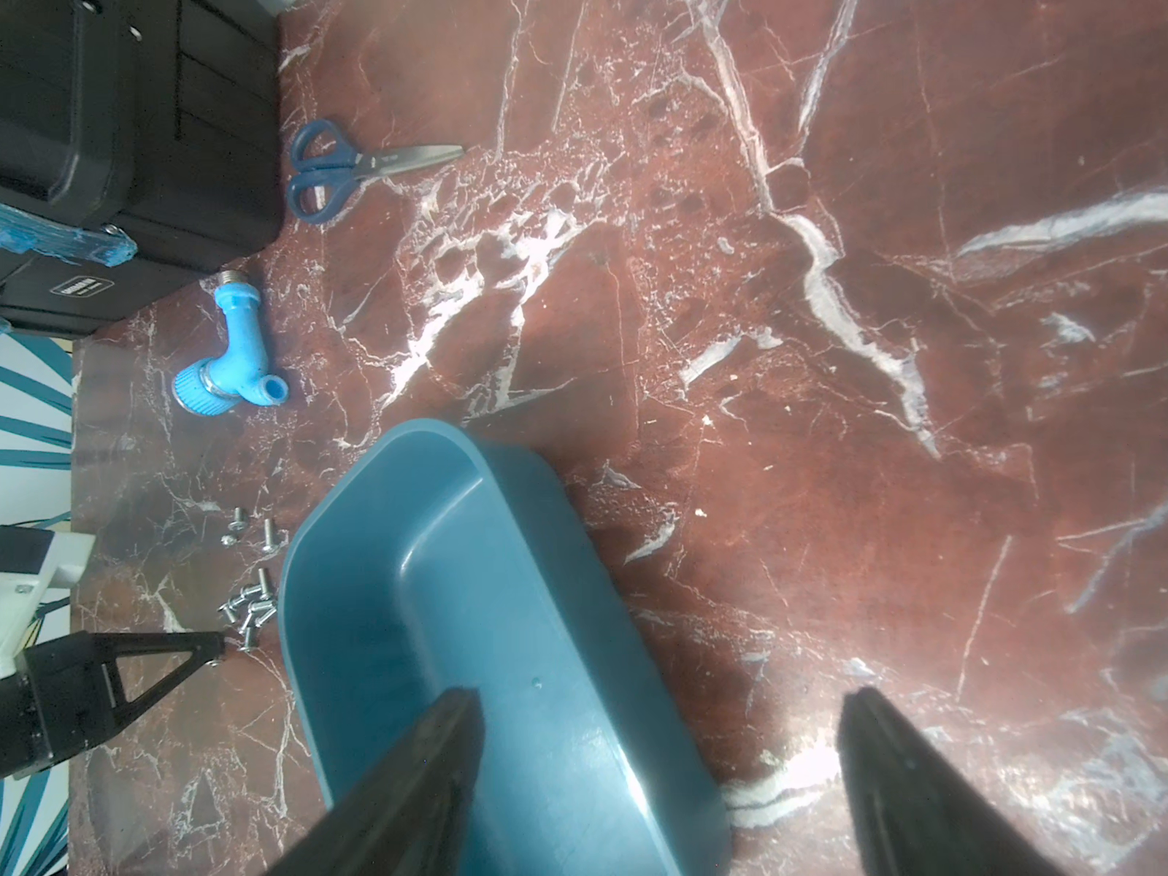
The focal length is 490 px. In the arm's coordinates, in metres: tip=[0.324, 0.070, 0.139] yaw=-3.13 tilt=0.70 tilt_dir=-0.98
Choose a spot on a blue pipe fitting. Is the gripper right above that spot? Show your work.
Blue pipe fitting: pixel (228, 378)
Spot straight below the gripper: (785, 589)
Offset right in the picture ≈ -0.403 m
Offset up in the picture ≈ 0.114 m
Picture right, in the arm's axes = (cos(yaw), sin(yaw)) = (cos(-3.13), sin(-3.13)) = (-1.000, -0.012)
Picture up, in the arm's axes = (-sin(yaw), cos(yaw)) = (0.012, -1.000)
Move = offset right * picture right + offset up * picture up = -0.403 * (-1.000, -0.012) + 0.114 * (0.012, -1.000) = (0.404, -0.109) m
Target = tip + move = (0.324, 0.070) + (0.404, -0.109) = (0.728, -0.039) m
Distance to move = sqrt(0.404^2 + (-0.109)^2) = 0.418 m
Lined up (within 0.02 m)? 0.418 >= 0.02, so no
